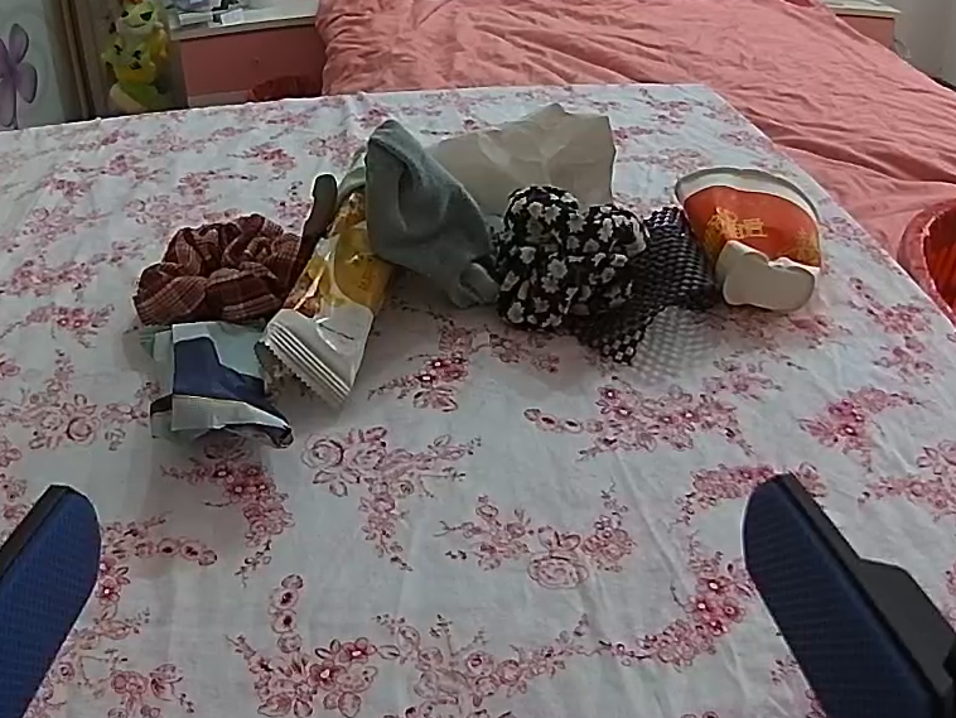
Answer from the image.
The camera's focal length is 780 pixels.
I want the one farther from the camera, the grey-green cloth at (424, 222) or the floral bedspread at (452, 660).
The grey-green cloth is further away.
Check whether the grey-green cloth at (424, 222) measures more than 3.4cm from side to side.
Yes
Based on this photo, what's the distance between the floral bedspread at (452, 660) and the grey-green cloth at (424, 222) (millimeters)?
Close to 216mm.
